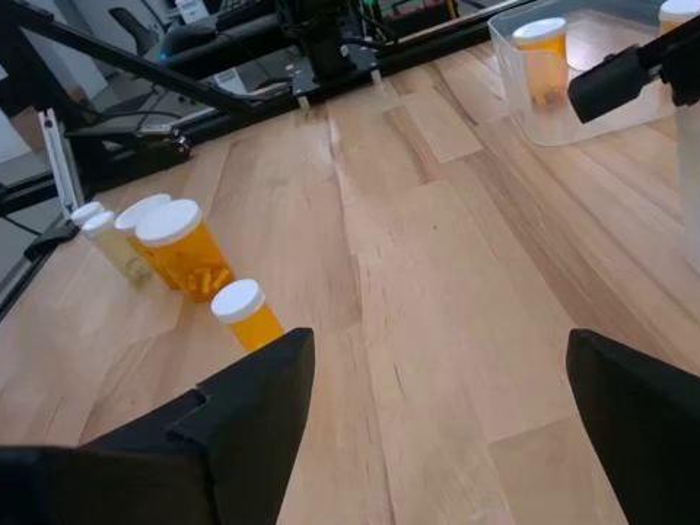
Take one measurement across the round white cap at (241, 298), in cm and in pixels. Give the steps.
Actual size ≈ 2.5 cm
Endpoints: (216, 315), (259, 286)
Apparent size = √((259 − 216)² + (315 − 286)²) = 52 px
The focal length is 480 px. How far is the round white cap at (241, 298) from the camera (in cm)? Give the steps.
Depth = focal length × actual size / apparent size = 480 × 2.5 / 52 = 23.1 cm
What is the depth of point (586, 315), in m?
0.246
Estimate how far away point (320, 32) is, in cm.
62.8
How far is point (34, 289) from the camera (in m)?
0.466
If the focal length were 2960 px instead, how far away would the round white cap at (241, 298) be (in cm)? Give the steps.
Depth = focal length × actual size / apparent size = 2960 × 2.5 / 52 = 142.3 cm
